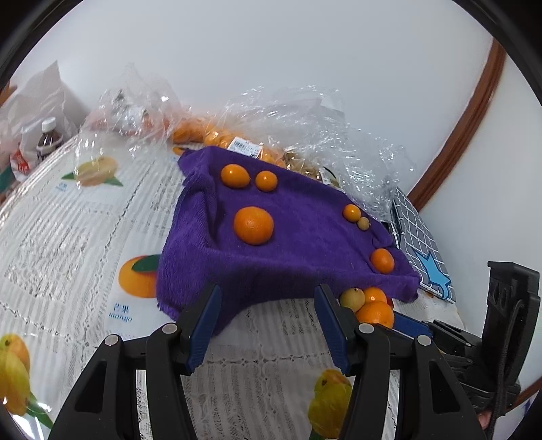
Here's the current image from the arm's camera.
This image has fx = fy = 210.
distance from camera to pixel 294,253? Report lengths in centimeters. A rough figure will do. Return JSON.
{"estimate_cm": 23}
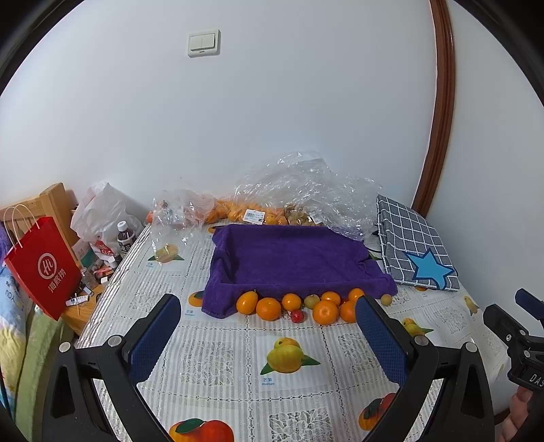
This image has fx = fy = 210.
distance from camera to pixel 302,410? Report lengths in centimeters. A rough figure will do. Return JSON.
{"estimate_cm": 20}
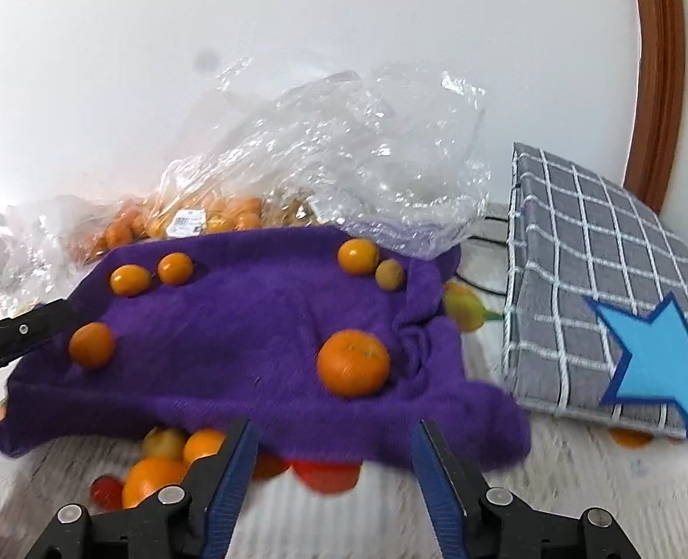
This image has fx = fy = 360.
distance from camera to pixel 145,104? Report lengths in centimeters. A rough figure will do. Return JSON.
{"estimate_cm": 42}
